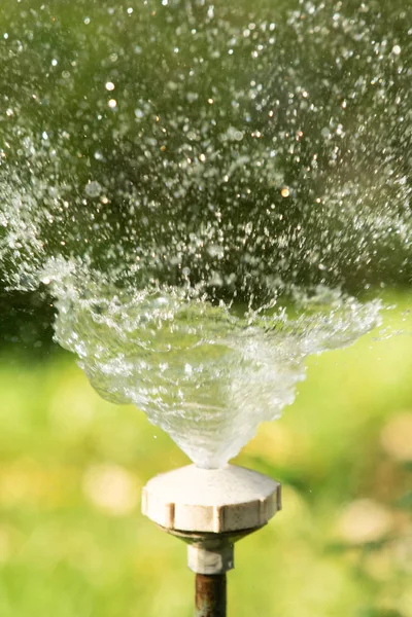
Edge to edge, the water jet nozzle spans 5.8 cm.
Between the metal pipe at (210, 595) and the water jet nozzle at (211, 519), the distance is 4.1 cm.
In camera coordinates, the metal pipe at (210, 595) has a depth of 38.5 cm.
The metal pipe at (210, 595) measures 1.2 cm across.
